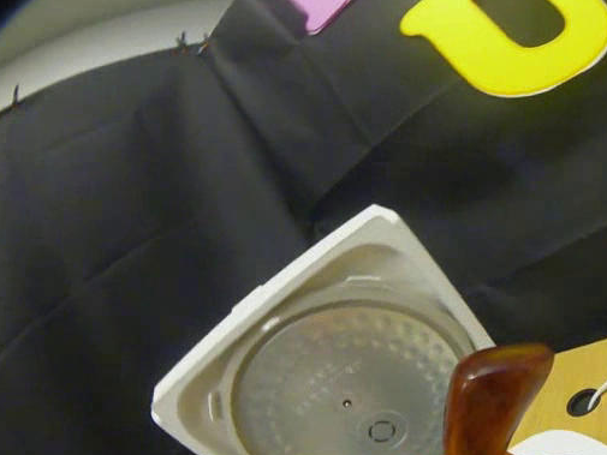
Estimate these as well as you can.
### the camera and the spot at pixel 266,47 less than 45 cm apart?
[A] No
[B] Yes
[A] No

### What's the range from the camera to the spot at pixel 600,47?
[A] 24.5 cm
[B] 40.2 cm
[B] 40.2 cm

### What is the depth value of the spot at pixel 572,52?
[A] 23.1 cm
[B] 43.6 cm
[B] 43.6 cm

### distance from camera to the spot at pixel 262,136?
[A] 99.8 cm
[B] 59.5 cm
[A] 99.8 cm

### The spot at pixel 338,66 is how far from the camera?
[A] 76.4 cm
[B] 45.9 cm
[A] 76.4 cm

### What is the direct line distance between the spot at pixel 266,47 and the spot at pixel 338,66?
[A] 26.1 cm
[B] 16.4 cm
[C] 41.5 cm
[A] 26.1 cm

